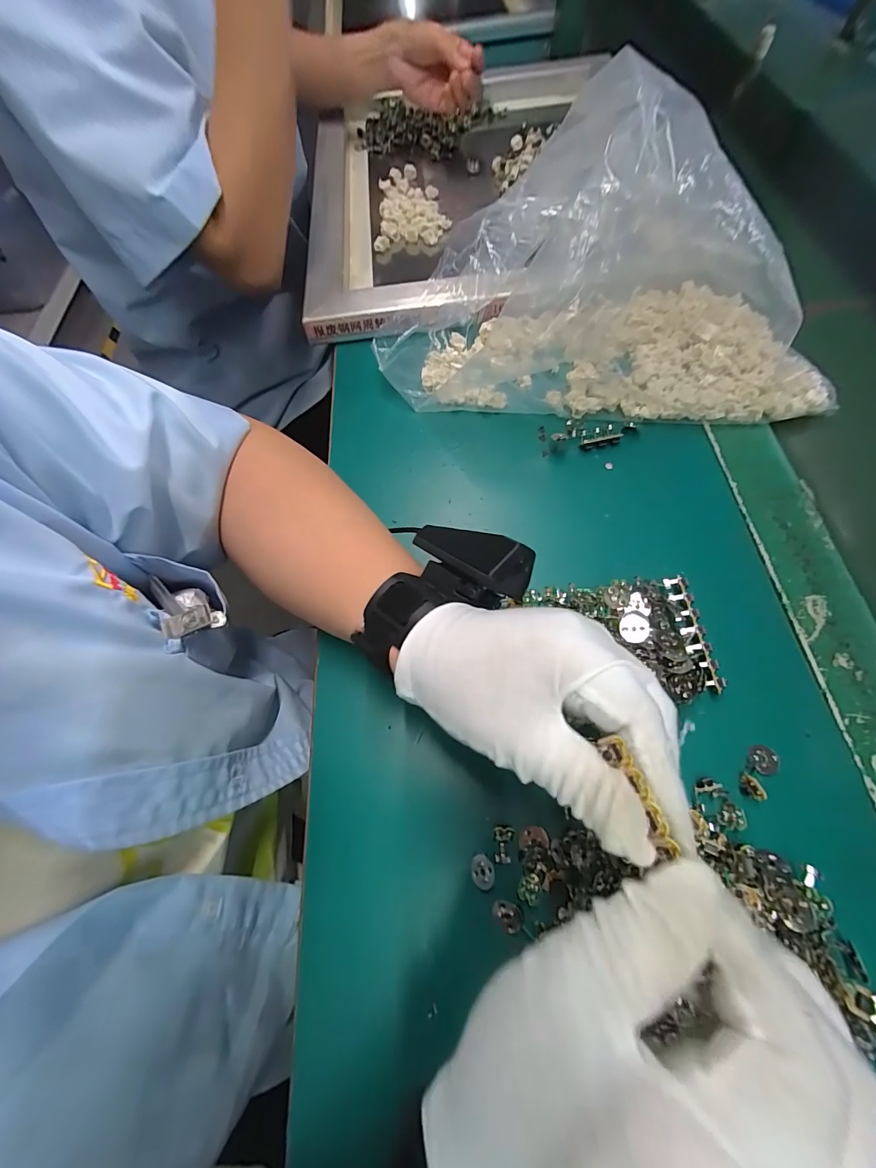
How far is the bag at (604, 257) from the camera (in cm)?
31.7
